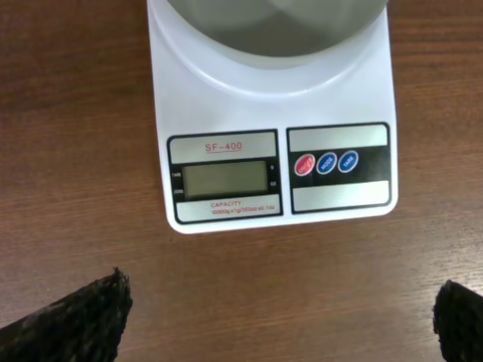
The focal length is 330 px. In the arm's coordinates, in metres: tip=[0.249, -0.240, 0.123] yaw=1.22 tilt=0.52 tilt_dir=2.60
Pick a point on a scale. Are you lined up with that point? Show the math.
Scale: at (278, 136)
Spot straight below the gripper: (265, 239)
Gap right in the picture ≈ 0.006 m
Gap up in the picture ≈ 0.068 m
Picture right, in the arm's axes = (cos(yaw), sin(yaw)) = (cos(1.22), sin(1.22)) = (0.344, 0.939)
Picture up, in the arm's axes = (-sin(yaw), cos(yaw)) = (-0.939, 0.344)
Move = gap right × picture right + gap up × picture up = 0.006 × (0.344, 0.939) + 0.068 × (-0.939, 0.344) = (-0.062, 0.029) m
Target = tip + move = (0.249, -0.240) + (-0.062, 0.029) = (0.187, -0.211) m
Length of the move = √((-0.062)² + 0.029²) = 0.068 m
Lined up (within 0.02 m)? 0.068 ≥ 0.02, so no
